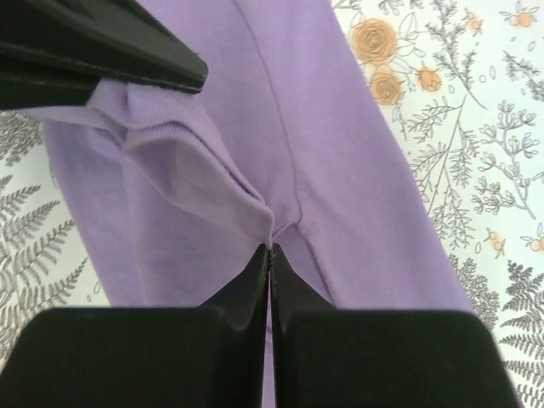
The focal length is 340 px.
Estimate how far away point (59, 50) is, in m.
0.068
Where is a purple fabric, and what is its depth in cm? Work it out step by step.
Position in the image: (284, 155)
Endpoints: (48, 150), (402, 155)
Apparent span = √((402 − 48)² + (155 − 150)²) = 354 px
Actual span ≈ 26.4 cm
Depth = focal length × actual span ÷ apparent span = 340 × 26.4 ÷ 354 = 25.4 cm
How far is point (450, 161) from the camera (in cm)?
27.1
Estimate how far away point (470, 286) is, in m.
0.264
